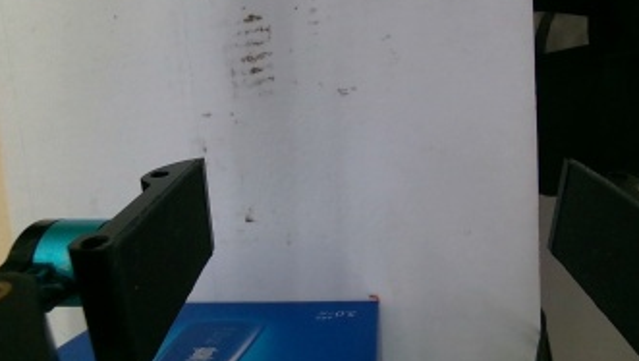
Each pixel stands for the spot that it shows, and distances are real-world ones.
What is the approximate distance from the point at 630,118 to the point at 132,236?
0.518 m

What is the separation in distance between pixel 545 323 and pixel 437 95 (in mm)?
225

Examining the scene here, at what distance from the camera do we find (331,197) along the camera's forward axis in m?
0.378

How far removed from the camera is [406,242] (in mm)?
372

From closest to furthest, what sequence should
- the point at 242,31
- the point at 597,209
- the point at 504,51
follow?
the point at 597,209
the point at 504,51
the point at 242,31

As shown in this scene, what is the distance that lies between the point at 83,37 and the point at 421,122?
31.9 cm

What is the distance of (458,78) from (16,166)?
16.75 inches

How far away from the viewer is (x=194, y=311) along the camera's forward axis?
0.385 m

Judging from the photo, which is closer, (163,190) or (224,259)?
(163,190)

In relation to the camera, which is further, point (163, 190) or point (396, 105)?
point (396, 105)

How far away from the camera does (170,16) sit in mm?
381

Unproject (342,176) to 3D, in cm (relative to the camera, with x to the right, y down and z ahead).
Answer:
(2.1, -0.4, 37.4)

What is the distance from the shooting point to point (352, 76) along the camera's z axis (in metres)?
0.363

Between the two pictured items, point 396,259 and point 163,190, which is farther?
point 396,259

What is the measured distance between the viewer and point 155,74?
0.390 metres

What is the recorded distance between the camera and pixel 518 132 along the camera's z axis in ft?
1.139

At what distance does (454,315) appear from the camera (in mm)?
373

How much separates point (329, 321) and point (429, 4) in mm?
279

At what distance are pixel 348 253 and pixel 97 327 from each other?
31.7cm

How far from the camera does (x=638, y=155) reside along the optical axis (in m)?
0.447

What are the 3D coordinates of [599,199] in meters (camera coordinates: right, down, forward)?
(0.059, 0.004, 0.085)

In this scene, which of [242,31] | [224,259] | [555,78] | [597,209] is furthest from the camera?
[555,78]

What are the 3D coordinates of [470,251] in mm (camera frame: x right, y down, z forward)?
(134, 63, 365)
